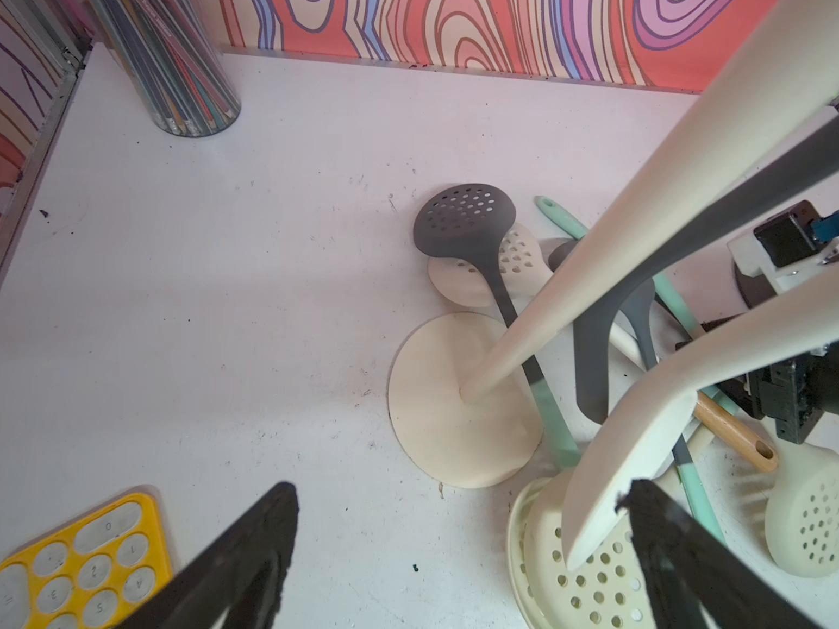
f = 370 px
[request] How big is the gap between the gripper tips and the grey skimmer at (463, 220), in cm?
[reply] roughly 27.0 cm
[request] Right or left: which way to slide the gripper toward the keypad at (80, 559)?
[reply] left
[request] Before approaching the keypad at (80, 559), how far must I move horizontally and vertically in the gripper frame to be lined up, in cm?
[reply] left: 23.2 cm; down: 14.4 cm
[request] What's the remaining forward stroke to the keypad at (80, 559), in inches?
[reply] roughly 2.7 in
